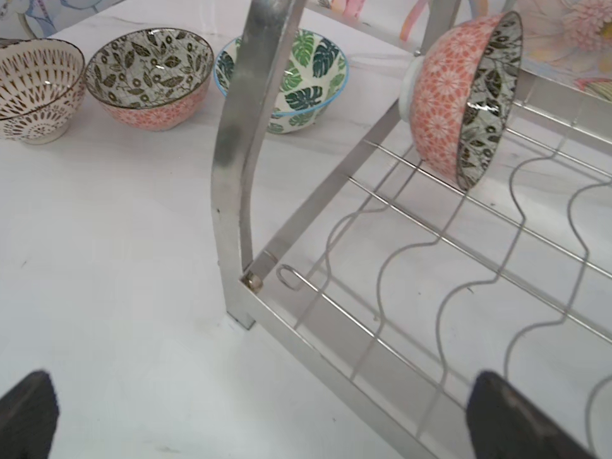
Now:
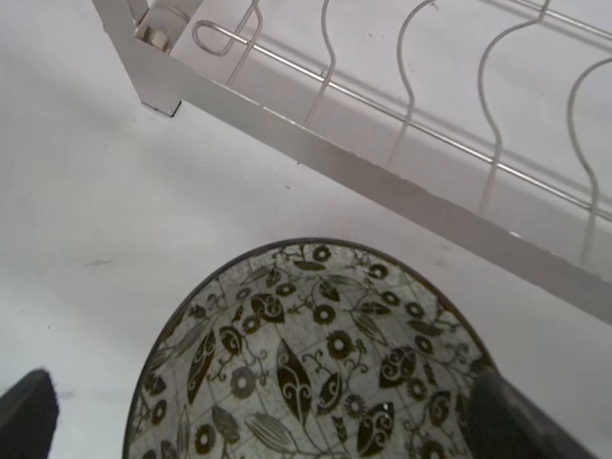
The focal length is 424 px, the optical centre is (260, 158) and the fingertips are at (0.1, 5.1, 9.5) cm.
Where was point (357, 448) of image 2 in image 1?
out of view
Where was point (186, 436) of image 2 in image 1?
out of view
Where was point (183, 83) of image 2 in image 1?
[262, 312]
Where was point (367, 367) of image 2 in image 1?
out of view
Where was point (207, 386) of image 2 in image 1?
out of view
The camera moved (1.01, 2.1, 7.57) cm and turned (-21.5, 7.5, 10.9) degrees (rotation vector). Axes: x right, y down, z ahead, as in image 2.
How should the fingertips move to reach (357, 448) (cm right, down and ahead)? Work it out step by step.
In image 1: out of view, so can't triangulate
Depth by eye: about 15.3 cm
Right of the camera: about 3.5 cm
Down from the camera: about 9.8 cm
From the fingertips = (right, down, depth) - fingertips = (3.5, 9.8, 15.3) - (0.1, 5.1, 9.5) = (3.4, 4.7, 5.8) cm
Would closing now pinch that exact spot? no
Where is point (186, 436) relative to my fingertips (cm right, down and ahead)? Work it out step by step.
In image 1: out of view, so can't triangulate
Depth by eye: about 14.6 cm
Right of the camera: about -2.5 cm
Down from the camera: about 9.0 cm
From the fingertips = (right, down, depth) - fingertips = (-2.5, 9.0, 14.6) - (0.1, 5.1, 9.5) = (-2.6, 3.9, 5.1) cm
Would closing now pinch that exact spot? no
